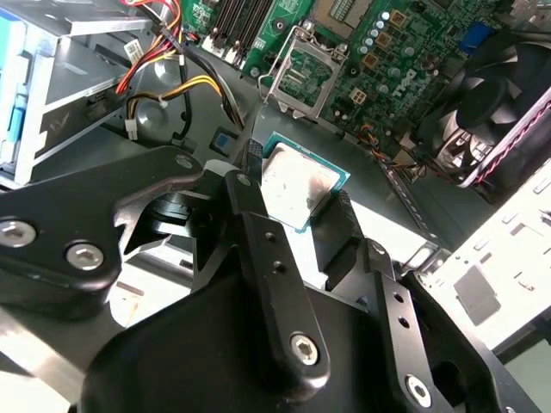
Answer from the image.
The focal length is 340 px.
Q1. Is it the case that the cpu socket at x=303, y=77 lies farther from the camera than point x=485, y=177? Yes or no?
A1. Yes.

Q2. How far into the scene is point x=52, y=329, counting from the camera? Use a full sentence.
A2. The depth of point x=52, y=329 is 2.4 in.

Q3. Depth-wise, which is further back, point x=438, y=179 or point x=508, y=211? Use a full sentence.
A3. Checking point x=438, y=179 against point x=508, y=211, the farther from the camera turns out to be point x=438, y=179.

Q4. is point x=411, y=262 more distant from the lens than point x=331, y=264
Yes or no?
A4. Yes.

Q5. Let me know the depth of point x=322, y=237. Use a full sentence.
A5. The depth at point x=322, y=237 is 5.8 in.

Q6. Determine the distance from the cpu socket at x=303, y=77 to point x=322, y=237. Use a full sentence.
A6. The straight-line distance between the cpu socket at x=303, y=77 and point x=322, y=237 is 7.8 in.

